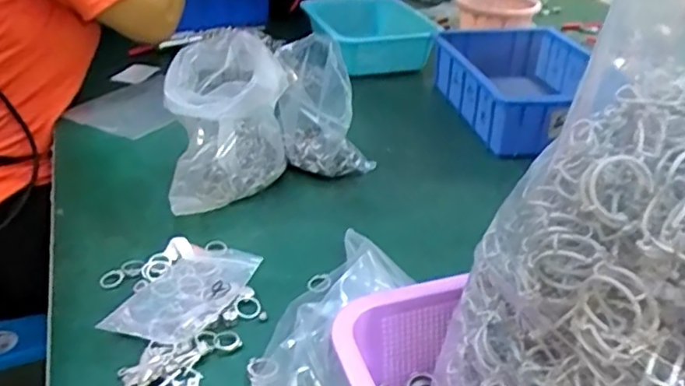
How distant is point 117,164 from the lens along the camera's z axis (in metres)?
0.737

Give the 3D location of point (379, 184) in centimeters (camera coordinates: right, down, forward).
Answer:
(4.4, -1.0, 71.4)

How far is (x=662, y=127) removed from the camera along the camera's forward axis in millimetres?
222

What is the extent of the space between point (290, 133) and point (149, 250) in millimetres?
222

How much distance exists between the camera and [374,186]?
2.330 feet

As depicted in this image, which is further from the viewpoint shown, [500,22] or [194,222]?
[500,22]

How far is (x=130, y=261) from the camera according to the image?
1.768ft

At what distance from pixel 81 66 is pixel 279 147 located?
42.5cm

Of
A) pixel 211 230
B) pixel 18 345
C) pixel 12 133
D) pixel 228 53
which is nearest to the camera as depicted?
pixel 211 230

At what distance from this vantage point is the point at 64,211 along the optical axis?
63.1cm

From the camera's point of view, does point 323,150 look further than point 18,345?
No

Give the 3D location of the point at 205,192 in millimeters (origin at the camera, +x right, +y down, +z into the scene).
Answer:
(-142, 0, 630)

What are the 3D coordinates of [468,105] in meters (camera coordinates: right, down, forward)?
(0.177, -0.122, 0.844)

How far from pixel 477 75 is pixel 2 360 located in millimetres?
779

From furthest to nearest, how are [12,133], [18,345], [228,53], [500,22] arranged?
[500,22]
[18,345]
[12,133]
[228,53]

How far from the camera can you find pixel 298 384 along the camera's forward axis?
0.422 metres

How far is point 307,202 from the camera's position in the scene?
0.655m

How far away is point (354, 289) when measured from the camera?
0.435 meters

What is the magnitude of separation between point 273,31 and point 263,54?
61.2 cm

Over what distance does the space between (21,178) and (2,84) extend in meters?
0.121

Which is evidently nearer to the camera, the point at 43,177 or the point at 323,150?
the point at 323,150

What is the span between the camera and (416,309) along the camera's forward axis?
1.330ft

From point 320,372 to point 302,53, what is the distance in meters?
0.367
